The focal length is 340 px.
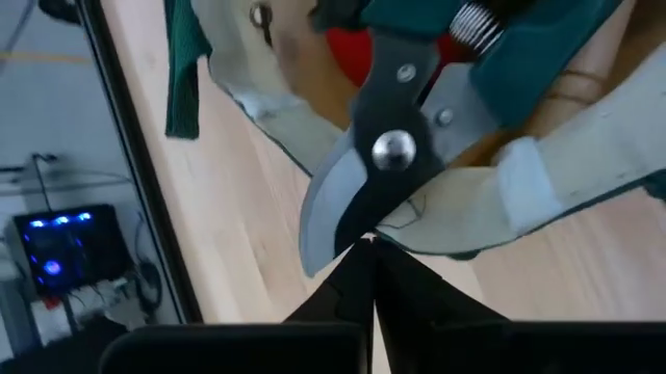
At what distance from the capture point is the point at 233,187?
0.325 metres

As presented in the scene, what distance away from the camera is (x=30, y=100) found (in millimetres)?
2634

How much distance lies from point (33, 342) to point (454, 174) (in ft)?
8.981

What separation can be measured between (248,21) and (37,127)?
11.281 feet

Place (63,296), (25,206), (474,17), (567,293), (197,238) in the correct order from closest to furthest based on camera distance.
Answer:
(474,17) → (567,293) → (197,238) → (63,296) → (25,206)

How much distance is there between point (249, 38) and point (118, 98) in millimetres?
346

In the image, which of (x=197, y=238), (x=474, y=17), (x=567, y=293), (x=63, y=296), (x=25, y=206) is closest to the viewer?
(x=474, y=17)

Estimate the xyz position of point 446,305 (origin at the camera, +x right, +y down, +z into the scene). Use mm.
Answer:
(21, 22, 63)

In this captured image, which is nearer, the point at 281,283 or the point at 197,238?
the point at 281,283

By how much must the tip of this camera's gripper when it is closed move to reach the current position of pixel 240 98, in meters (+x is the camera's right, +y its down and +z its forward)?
(-0.046, -0.054, 0.017)

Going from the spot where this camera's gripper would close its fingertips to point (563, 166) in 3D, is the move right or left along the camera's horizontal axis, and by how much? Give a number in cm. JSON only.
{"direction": "right", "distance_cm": 4.8}

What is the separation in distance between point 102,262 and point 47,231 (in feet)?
1.118

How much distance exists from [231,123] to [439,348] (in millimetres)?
300

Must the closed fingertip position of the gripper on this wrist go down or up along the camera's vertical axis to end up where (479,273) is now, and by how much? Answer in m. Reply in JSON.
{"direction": "down", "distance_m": 0.034}

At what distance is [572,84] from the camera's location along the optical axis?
9.7 cm

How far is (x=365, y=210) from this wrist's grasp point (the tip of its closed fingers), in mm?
13

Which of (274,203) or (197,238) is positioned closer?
(274,203)

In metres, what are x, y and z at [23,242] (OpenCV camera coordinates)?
(-1.737, 0.290, 1.855)

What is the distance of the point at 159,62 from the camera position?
36.2 cm

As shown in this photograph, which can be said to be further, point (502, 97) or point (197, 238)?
point (197, 238)

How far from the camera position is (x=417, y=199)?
0.361 feet

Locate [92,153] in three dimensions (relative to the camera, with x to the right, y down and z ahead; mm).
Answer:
(-1635, -251, 2237)

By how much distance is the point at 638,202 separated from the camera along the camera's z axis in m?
0.170

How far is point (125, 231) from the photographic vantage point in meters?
2.139

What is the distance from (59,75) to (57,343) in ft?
5.835

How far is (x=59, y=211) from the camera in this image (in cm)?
204.6

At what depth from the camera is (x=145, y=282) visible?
207.0 centimetres
